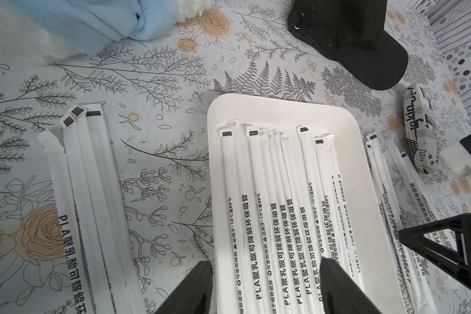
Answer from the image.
tool tip to the shallow white tray @ (x=266, y=112) along axis: 6 in
Wrist camera up/down from the tool axis toward the shallow white tray @ (x=266, y=112): up
